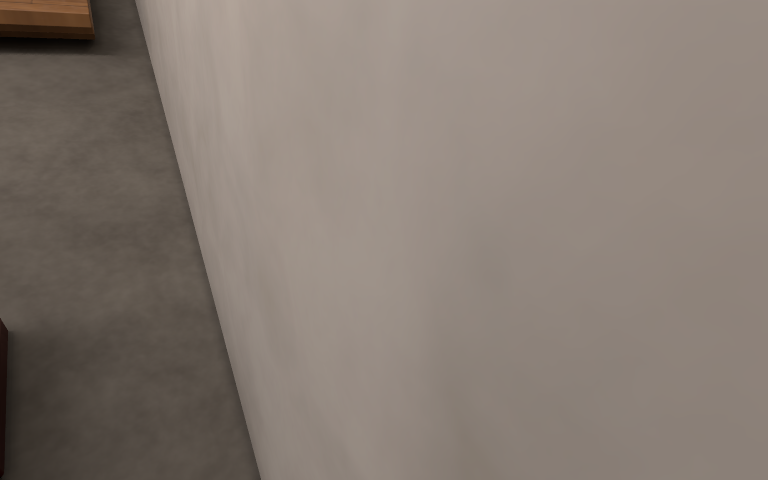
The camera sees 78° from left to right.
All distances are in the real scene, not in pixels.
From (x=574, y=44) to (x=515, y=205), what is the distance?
109 millimetres

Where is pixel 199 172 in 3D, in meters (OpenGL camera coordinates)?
(-0.714, 0.261, -1.826)

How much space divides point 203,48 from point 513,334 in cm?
129.9

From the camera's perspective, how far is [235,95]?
106.4cm

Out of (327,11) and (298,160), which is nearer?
(327,11)

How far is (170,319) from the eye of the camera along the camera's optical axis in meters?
1.956

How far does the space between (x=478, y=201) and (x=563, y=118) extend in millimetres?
100

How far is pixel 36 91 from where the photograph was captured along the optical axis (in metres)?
2.658

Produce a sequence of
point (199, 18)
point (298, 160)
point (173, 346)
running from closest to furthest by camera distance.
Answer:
1. point (298, 160)
2. point (199, 18)
3. point (173, 346)

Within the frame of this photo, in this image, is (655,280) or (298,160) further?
(298,160)

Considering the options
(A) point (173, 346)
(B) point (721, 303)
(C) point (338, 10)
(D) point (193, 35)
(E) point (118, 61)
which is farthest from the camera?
(E) point (118, 61)

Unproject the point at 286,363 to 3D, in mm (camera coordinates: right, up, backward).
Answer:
(-213, -270, -1031)

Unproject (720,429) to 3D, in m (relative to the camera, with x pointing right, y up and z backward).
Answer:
(0.165, -0.093, -0.232)

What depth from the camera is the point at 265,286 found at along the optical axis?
1.098m

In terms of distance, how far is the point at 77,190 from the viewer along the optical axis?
89.52 inches

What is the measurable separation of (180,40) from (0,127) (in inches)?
55.68

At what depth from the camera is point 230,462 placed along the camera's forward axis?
1.659m

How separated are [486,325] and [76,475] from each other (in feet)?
5.614

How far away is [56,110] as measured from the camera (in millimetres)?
2598

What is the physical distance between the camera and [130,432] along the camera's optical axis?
5.389 feet

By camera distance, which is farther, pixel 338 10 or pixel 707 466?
pixel 338 10

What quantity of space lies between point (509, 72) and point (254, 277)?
39.04 inches

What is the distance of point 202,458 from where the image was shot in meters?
1.645
